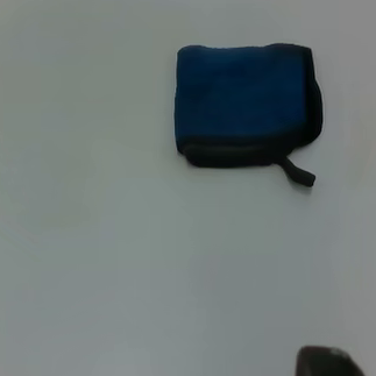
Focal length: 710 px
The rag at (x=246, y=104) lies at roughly 575 mm from the camera.
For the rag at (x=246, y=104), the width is 117 mm.
